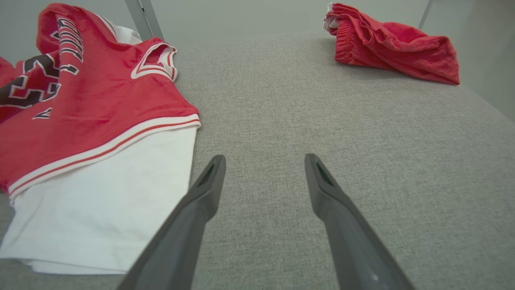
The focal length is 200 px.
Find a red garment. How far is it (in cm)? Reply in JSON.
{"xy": [388, 45], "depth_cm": 21.3}
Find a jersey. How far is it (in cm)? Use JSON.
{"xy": [90, 95], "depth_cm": 21.4}
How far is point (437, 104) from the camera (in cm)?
21.6
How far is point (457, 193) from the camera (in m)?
0.149
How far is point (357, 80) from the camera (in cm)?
24.7
